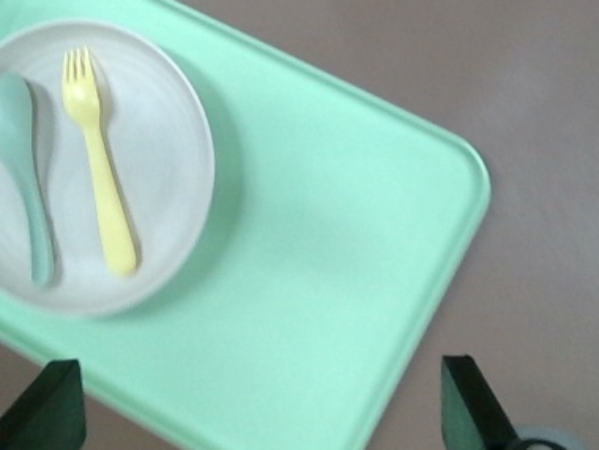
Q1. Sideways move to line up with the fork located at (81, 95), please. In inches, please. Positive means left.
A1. +5.3

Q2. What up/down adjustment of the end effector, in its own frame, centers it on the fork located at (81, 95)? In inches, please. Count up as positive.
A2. +2.6

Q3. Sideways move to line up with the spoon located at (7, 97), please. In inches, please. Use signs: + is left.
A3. +7.1

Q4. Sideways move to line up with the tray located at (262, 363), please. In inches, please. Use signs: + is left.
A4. +0.6

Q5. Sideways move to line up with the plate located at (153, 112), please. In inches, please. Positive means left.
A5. +3.5

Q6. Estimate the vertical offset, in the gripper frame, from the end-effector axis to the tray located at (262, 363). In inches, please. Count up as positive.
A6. -4.4

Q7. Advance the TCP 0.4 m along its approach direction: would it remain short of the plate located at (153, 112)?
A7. No.

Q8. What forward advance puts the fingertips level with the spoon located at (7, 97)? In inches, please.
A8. 9.6

